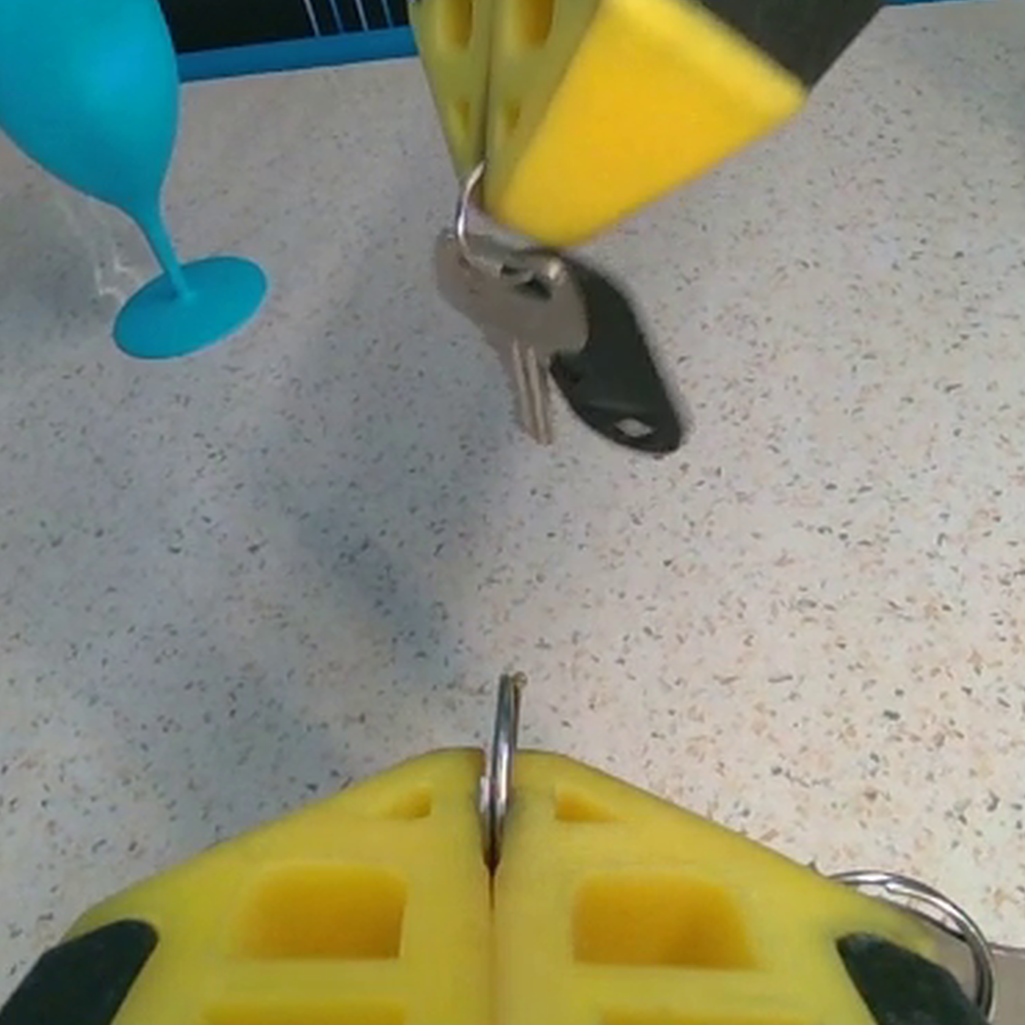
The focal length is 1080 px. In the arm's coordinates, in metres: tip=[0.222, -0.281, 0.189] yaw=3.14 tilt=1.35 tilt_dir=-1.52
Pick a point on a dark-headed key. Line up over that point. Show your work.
Dark-headed key: at (617, 371)
Going straight down, the gripper lands: below the picture
Error right in the picture ≈ 0.015 m
Error up in the picture ≈ 0.076 m
Picture right, in the arm's axes = (cos(yaw), sin(yaw)) = (cos(3.14), sin(3.14)) = (-1.000, 0.002)
Picture up, in the arm's axes = (-sin(yaw), cos(yaw)) = (-0.002, -1.000)
Move = error right · picture right + error up · picture up = 0.015 · (-1.000, 0.002) + 0.076 · (-0.002, -1.000) = (-0.015, -0.076) m
New position = tip + move = (0.222, -0.281) + (-0.015, -0.076) = (0.207, -0.357) m
Distance to move = √((-0.015)² + (-0.076)²) = 0.077 m
Lined up before moving (within 0.02 m)? 0.077 ≥ 0.02, so no
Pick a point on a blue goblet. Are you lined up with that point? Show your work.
Blue goblet: at (70, 34)
Going straight down, the gripper lands: below the picture
Error right in the picture ≈ -0.161 m
Error up in the picture ≈ 0.330 m
Picture right, in the arm's axes = (cos(yaw), sin(yaw)) = (cos(3.14), sin(3.14)) = (-1.000, 0.002)
Picture up, in the arm's axes = (-sin(yaw), cos(yaw)) = (-0.002, -1.000)
Move = error right · picture right + error up · picture up = -0.161 · (-1.000, 0.002) + 0.330 · (-0.002, -1.000) = (0.160, -0.330) m
New position = tip + move = (0.222, -0.281) + (0.160, -0.330) = (0.382, -0.611) m
Distance to move = √(0.160² + (-0.330)²) = 0.367 m
Lined up (within 0.02 m)? 0.367 ≥ 0.02, so no
